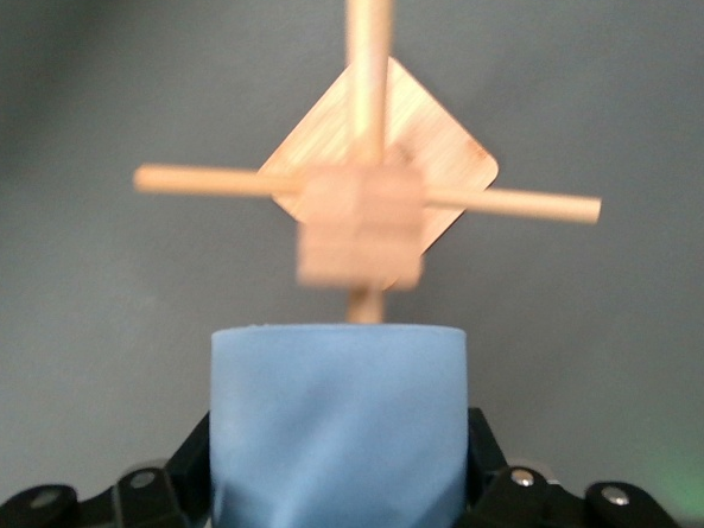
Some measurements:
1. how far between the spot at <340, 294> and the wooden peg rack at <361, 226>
~363 mm
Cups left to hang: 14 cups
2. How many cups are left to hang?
14 cups
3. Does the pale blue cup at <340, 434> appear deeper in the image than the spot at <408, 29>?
no
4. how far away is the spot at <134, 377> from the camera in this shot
~483 mm
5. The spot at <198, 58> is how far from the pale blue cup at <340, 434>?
~408 mm
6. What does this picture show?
A light blue, cup-like object sits between black gripper parts, in front of a wooden stand with pegs on a grey surface.
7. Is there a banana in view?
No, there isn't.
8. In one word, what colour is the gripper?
Black
